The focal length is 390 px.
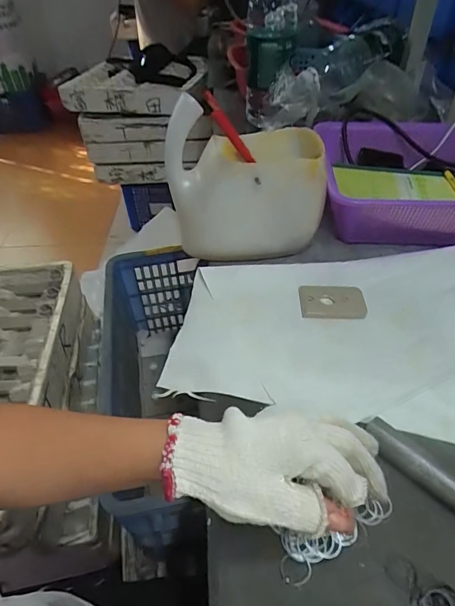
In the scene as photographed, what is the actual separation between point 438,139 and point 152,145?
43.32 inches

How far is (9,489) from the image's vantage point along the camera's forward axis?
28.5cm

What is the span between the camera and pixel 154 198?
1.656 meters

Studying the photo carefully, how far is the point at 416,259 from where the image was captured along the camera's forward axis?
20.48 inches

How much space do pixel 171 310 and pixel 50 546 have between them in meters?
0.483

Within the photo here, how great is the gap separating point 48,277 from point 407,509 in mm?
692

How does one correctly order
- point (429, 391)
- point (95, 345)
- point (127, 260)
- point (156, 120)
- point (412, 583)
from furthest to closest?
point (156, 120) → point (95, 345) → point (127, 260) → point (429, 391) → point (412, 583)

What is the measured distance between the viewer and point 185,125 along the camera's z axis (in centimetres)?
45.1

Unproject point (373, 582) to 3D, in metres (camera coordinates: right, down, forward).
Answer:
(0.107, 0.205, 0.288)

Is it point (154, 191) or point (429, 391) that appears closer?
point (429, 391)

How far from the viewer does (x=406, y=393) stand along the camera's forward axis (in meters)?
0.399

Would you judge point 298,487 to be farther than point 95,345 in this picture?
No

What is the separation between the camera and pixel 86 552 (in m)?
0.581

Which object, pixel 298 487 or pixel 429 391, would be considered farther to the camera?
pixel 429 391

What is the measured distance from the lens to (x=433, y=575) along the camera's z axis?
0.964ft

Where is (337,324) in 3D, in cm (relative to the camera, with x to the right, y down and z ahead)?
(12.9, 2.5, 46.4)

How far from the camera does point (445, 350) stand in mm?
436

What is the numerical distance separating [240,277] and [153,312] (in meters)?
0.421

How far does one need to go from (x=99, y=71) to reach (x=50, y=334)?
148.7 centimetres

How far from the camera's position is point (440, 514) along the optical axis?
0.320 meters

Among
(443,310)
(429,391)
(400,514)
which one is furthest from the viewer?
(443,310)

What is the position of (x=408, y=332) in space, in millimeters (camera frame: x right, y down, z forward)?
(210, 35, 458)

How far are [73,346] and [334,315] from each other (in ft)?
1.587
